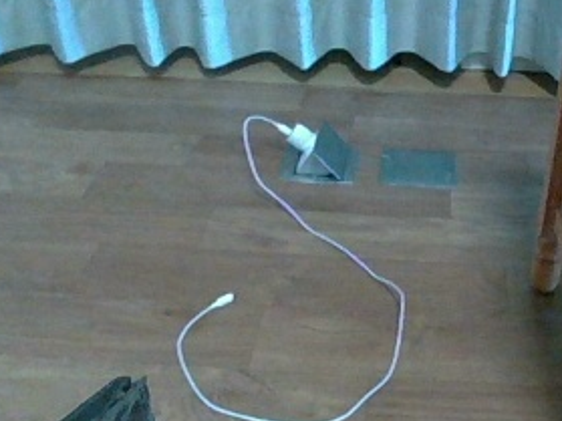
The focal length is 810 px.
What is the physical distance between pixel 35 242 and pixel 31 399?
30.9 centimetres

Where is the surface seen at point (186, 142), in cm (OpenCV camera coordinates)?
(-15.5, -11.3, 139.2)

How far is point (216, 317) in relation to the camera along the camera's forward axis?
0.981 meters

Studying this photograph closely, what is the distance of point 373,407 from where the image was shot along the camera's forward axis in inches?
32.85

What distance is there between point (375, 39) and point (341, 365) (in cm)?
82.3

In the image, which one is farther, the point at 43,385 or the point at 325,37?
the point at 325,37

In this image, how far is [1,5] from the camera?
5.320 feet

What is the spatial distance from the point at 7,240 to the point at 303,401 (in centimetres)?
51.7

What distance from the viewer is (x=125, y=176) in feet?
4.244

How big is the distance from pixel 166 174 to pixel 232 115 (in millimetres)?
231

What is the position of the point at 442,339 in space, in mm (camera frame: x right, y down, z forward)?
(189, 151, 922)

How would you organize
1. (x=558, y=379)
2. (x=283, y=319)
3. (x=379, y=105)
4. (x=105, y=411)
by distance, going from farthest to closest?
(x=379, y=105) > (x=283, y=319) > (x=558, y=379) > (x=105, y=411)

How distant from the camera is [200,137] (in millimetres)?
1405

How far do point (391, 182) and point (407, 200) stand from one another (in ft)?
0.184

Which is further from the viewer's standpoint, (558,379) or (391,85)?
(391,85)

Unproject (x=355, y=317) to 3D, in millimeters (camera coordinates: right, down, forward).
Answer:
(91, 129, 965)

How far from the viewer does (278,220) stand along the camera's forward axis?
116.3 centimetres

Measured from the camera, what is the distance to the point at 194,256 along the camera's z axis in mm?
1092

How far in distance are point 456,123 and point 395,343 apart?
60.7 centimetres

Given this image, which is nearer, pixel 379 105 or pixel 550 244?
pixel 550 244

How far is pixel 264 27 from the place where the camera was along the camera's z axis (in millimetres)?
1592

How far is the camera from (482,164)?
50.48 inches

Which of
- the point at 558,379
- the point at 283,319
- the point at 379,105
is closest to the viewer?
the point at 558,379
